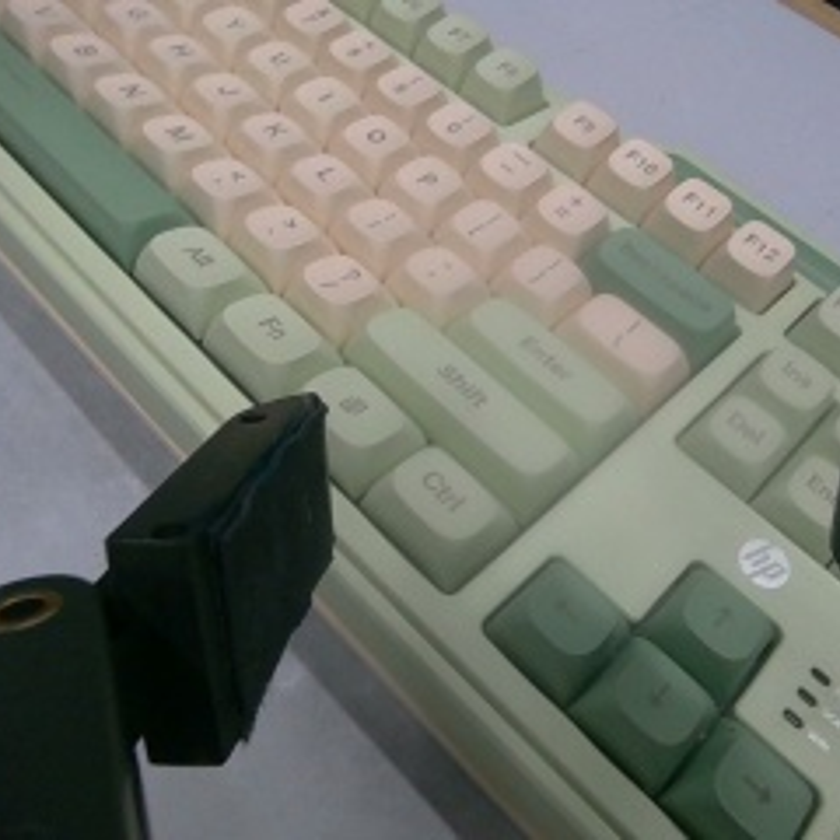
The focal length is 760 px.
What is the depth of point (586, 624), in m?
0.122
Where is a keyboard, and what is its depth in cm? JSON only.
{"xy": [295, 190], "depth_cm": 17.1}
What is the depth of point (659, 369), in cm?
15.8
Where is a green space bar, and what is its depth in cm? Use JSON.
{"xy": [75, 159], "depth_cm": 16.0}
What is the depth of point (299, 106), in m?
0.188
